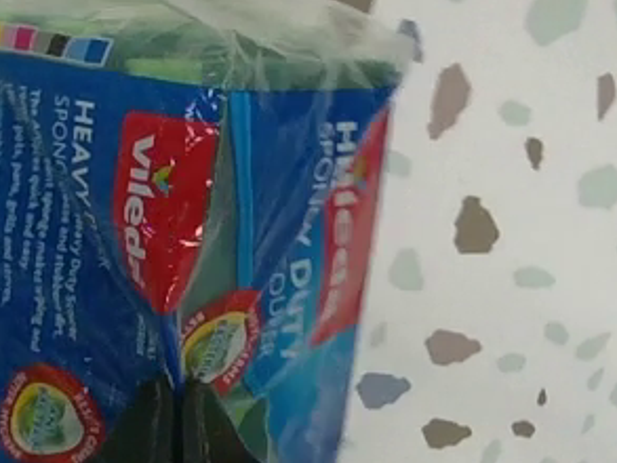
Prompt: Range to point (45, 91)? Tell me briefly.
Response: Maybe 128 mm.

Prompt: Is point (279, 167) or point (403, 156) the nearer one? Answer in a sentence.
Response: Point (279, 167) is nearer.

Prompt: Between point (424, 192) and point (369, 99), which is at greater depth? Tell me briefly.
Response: Point (424, 192), by depth.

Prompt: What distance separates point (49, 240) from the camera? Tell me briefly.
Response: Depth: 138 mm.

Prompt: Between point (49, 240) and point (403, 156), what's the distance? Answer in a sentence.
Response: The distance is about 128 mm.

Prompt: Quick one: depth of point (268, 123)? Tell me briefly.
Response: Depth: 130 mm.

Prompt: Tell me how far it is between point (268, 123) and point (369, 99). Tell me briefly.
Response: roughly 30 mm

